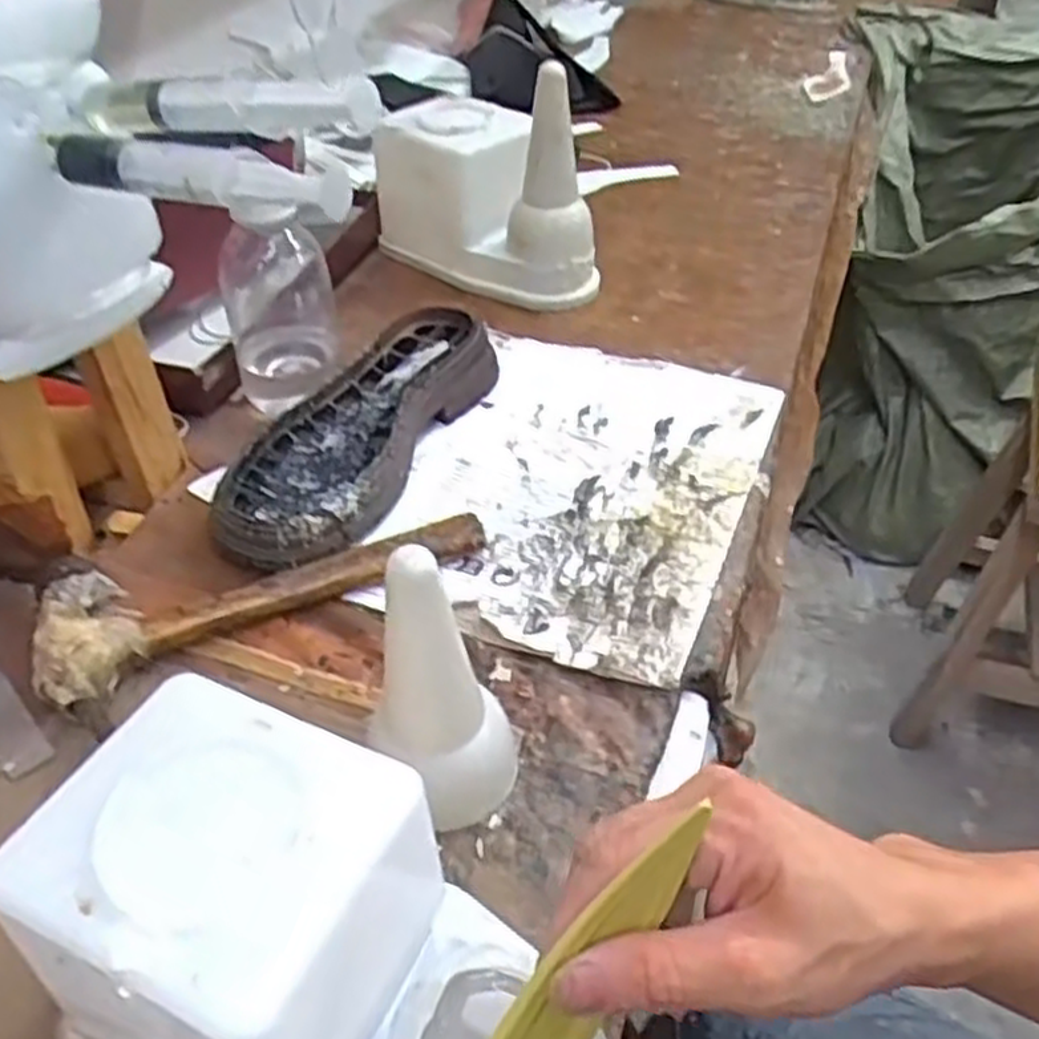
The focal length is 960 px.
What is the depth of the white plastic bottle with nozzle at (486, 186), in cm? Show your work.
Opposite edges: (545, 61), (545, 310)
Physical size ≈ 20.2 cm
Size in pixels = 310 - 61 = 249 px
Distance from the camera = focal length · physical size / size in pixels = 960 · 20.2 / 249 = 77.9 cm
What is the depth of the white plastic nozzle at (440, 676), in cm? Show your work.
Opposite edges: (388, 561), (498, 809)
Physical size ≈ 11.3 cm
Size in pixels = √((498 - 388)² + (809 - 561)²) = 271 px
Distance from the camera = focal length · physical size / size in pixels = 960 · 11.3 / 271 = 40.0 cm
